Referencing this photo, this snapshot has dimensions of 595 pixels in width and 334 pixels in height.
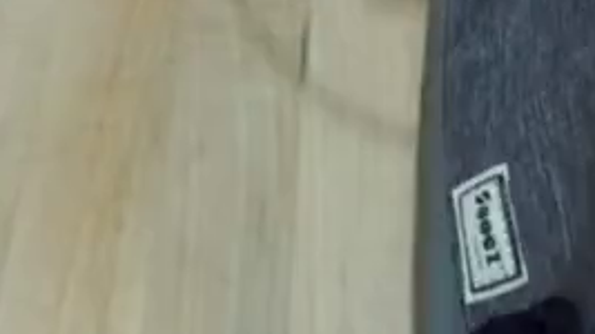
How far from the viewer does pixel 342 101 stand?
305 millimetres

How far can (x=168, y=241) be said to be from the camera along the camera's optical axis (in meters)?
0.274

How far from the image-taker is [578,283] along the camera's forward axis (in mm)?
187

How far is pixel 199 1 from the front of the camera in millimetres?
330

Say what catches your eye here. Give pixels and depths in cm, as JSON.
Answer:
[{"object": "small white label", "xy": [491, 237], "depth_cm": 20.9}]

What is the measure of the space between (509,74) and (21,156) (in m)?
0.168

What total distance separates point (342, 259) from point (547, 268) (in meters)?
0.089

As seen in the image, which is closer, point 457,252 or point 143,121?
point 457,252

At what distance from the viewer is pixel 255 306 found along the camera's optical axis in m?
0.261

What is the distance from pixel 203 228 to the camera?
0.906ft

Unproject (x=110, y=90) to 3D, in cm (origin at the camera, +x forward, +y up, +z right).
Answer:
(30.7, 2.7, -6.6)

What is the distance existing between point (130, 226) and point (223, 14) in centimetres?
9.6

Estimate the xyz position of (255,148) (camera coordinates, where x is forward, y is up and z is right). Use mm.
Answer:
(294, 6, -14)

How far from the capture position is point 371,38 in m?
0.321

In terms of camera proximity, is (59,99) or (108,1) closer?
(59,99)

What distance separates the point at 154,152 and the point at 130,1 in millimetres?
70

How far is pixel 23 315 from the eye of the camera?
0.853ft

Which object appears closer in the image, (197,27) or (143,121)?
(143,121)
